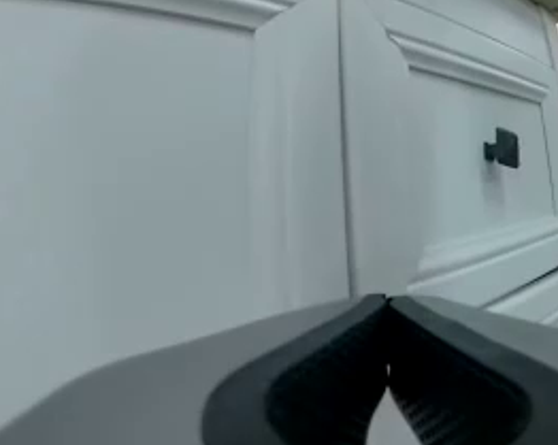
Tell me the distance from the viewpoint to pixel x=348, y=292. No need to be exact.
approximately 17 cm
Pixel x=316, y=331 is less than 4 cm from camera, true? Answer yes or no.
no
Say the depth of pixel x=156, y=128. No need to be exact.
approximately 15 cm
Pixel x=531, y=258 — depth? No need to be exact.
approximately 22 cm
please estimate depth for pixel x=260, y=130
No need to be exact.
approximately 16 cm
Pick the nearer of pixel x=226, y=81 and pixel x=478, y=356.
pixel x=478, y=356
